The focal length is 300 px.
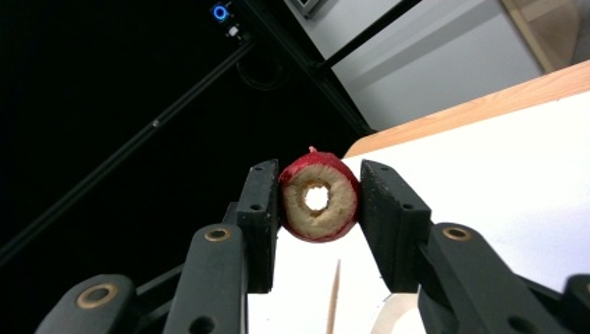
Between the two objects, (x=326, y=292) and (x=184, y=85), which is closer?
(x=326, y=292)

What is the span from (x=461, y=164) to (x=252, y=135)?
118.8cm

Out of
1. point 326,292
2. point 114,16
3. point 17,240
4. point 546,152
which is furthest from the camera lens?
point 114,16

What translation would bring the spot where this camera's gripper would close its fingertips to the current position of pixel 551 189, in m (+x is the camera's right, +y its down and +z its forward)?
(0.196, 0.012, 0.126)

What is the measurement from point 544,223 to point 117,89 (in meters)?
1.328

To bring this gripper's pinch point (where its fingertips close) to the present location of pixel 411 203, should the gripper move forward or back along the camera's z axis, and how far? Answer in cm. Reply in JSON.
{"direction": "back", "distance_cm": 3.9}

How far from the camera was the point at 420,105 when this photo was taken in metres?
1.653

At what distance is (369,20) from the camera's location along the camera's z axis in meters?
1.492

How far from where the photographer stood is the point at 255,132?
57.60 inches

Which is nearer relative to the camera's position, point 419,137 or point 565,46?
point 419,137

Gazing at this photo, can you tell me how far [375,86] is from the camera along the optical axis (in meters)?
1.738

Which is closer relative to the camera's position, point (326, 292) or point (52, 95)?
point (326, 292)

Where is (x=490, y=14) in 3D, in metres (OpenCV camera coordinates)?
(0.810, -0.628, 1.239)

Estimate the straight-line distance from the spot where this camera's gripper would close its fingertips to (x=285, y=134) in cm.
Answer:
144.8

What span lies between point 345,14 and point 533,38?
82.0 cm

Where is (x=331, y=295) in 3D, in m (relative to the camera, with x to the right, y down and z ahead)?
(0.041, 0.143, 0.334)

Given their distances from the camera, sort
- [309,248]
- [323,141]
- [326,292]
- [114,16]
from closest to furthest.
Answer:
[326,292]
[309,248]
[114,16]
[323,141]

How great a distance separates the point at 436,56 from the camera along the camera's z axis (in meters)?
1.457

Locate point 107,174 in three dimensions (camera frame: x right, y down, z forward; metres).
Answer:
(-0.685, 0.029, 1.103)

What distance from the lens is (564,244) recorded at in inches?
8.03

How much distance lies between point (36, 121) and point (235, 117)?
0.725 metres

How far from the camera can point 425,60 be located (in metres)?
1.498

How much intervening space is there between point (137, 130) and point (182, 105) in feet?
0.679

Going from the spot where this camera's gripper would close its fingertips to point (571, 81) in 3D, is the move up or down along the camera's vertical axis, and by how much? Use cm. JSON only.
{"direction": "up", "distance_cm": 10.2}

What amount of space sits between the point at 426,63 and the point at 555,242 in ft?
4.882

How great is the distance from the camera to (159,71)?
1.254 m

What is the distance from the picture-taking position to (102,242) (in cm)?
110.2
